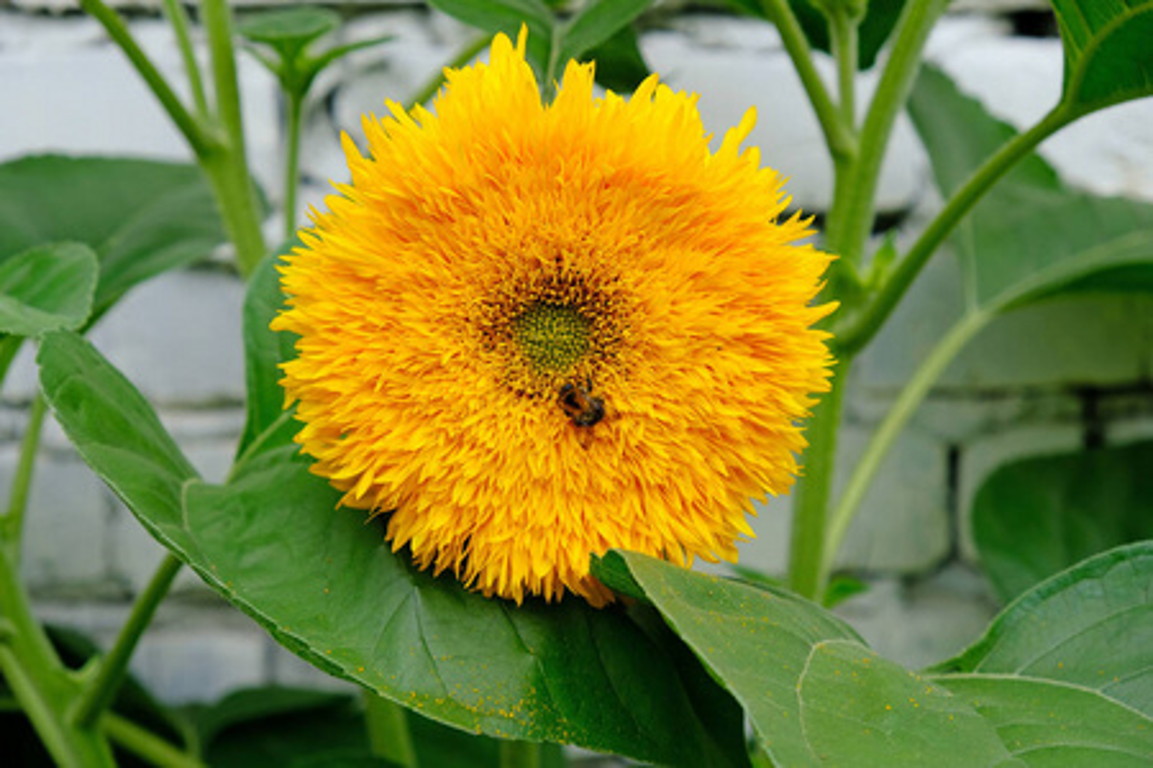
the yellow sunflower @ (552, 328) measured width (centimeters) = 13.2
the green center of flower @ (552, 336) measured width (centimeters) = 1.9
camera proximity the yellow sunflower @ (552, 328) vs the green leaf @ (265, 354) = yellow sunflower
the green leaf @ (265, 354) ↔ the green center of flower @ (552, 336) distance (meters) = 0.113
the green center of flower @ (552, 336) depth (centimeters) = 43.9
